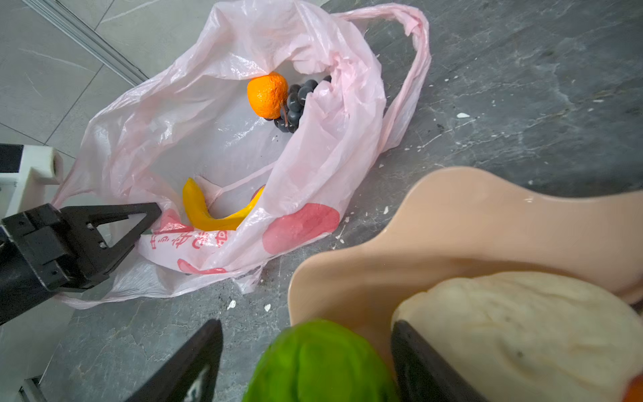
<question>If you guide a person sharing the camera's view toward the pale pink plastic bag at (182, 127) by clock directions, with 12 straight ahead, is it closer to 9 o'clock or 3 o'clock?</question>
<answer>9 o'clock</answer>
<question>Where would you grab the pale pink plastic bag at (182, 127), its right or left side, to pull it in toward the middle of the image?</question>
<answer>right</answer>
